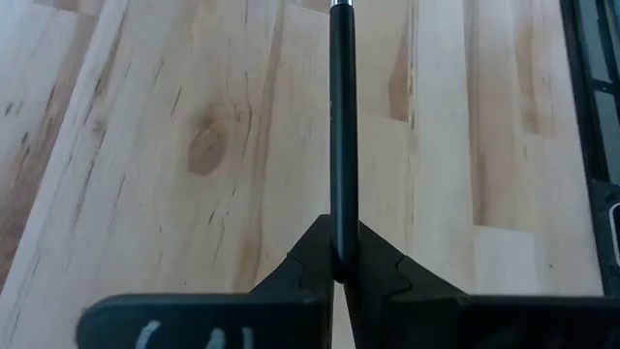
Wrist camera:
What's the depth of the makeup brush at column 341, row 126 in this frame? Depth: 8.9 centimeters.
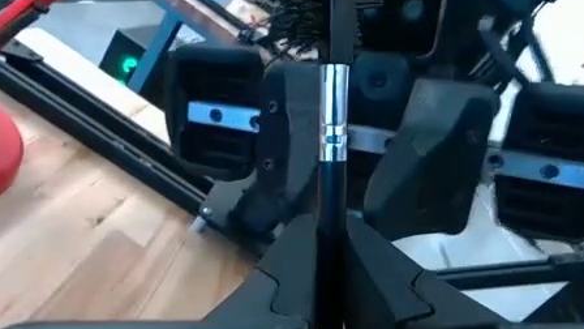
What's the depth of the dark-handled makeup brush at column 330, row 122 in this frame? Depth: 9.0 centimeters.
